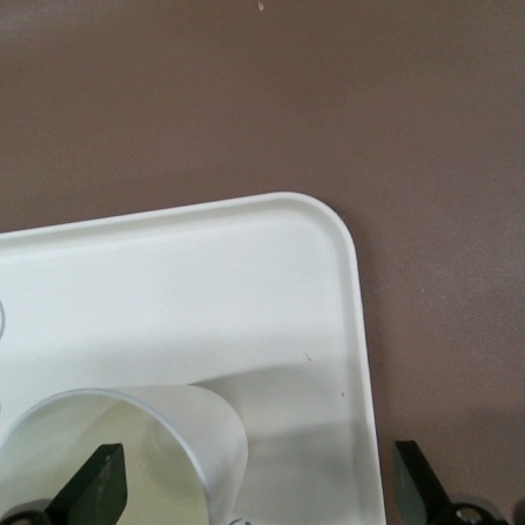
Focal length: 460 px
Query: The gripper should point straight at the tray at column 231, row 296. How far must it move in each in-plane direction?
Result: 1.6 cm to the left, then 4.7 cm up.
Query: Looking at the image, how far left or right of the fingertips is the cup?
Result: 2.2 cm to the left.
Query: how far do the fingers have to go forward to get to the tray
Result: 6.0 cm.
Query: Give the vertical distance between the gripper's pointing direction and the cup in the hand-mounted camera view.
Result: 1.5 cm up.
